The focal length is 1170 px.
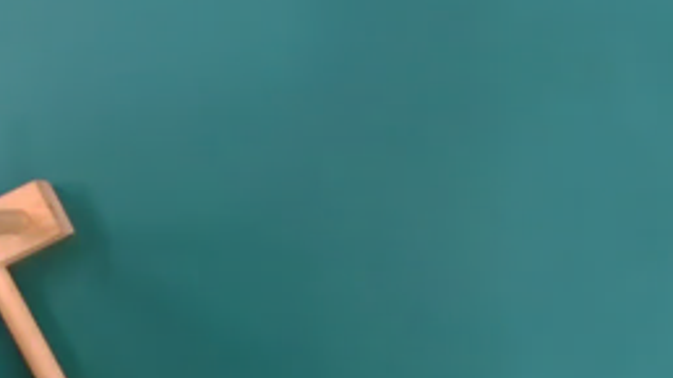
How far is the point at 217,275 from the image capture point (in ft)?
1.492

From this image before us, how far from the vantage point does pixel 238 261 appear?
454 mm

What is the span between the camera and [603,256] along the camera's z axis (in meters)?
0.442

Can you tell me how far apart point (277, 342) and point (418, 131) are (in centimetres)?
9.7

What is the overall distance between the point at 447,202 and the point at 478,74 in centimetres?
5.0

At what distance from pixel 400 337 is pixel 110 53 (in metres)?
0.152

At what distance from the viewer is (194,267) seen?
0.456m

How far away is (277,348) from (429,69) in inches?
4.76

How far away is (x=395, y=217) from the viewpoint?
1.473 feet

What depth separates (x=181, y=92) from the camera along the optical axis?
0.456 metres

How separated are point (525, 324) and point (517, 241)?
32 millimetres

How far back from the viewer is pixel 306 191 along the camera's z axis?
452 mm

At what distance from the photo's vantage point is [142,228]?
457 mm

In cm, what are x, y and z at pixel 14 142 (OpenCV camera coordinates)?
(-11.9, -1.7, 46.1)

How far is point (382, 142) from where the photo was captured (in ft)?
1.475

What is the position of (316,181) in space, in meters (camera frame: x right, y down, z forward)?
(-0.007, -0.003, 0.452)

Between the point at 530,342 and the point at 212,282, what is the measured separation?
0.123 meters

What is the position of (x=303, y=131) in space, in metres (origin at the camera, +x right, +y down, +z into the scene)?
(-0.012, -0.022, 0.452)
